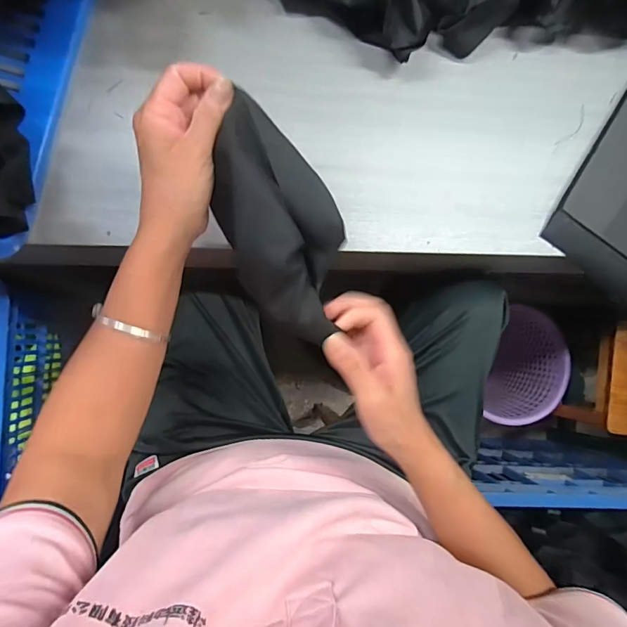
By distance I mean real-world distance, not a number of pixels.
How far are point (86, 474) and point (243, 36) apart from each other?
0.461 m

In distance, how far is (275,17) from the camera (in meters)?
0.459

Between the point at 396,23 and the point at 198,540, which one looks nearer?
the point at 198,540

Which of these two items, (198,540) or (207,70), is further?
(207,70)

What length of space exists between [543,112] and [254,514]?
1.768ft

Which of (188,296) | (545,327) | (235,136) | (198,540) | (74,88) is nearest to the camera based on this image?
(198,540)

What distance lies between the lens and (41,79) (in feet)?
1.342

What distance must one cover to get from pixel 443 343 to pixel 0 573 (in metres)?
0.458

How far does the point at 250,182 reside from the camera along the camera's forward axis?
306 millimetres

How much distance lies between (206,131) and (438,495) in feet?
1.154

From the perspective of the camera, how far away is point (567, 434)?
1.186 m

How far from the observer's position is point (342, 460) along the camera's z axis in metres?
0.451

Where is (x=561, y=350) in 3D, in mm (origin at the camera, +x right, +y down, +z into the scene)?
(572, 85, 958)

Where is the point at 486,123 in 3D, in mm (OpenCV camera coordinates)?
(203, -223, 486)

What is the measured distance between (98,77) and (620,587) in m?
1.129

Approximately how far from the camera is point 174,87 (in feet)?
1.007

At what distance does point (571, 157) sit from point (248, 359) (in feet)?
1.549

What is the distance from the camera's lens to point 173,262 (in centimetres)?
33.1

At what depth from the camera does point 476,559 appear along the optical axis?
349mm

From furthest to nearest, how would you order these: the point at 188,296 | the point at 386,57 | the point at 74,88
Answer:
the point at 188,296, the point at 386,57, the point at 74,88

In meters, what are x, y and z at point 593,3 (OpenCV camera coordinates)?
(0.308, -0.341, 0.456)

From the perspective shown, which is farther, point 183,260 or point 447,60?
point 447,60

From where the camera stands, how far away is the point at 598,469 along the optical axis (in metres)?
0.924
